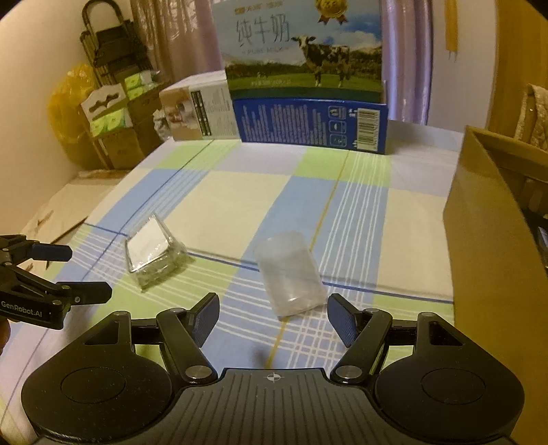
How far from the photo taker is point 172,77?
56.90 inches

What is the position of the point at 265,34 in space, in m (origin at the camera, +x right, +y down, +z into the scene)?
(-0.012, -0.323, 0.316)

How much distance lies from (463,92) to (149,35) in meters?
1.924

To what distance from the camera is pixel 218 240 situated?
307mm

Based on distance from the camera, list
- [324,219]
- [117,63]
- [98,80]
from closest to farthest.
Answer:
[324,219] → [98,80] → [117,63]

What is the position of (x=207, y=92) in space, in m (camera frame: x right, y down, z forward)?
(-0.128, -0.283, 0.436)

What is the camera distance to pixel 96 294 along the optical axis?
168mm

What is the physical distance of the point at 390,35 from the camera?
862 mm

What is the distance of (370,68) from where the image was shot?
0.304m

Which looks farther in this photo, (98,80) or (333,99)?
(98,80)

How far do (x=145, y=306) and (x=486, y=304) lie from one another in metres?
0.318

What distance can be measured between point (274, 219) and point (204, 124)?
31.7cm

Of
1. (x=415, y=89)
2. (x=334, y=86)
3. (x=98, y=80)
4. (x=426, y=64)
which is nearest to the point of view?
(x=334, y=86)

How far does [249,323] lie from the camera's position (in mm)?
227

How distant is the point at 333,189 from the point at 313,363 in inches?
9.20

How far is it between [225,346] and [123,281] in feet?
0.548

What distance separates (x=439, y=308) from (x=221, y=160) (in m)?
0.409

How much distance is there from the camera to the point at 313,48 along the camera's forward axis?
31.2 centimetres

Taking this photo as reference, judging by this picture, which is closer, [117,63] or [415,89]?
[415,89]

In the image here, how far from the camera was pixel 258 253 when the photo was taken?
282 millimetres

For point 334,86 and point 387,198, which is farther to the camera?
point 334,86

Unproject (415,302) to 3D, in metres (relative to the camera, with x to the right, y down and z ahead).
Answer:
(0.136, 0.062, 0.213)

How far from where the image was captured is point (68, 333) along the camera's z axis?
0.748 ft
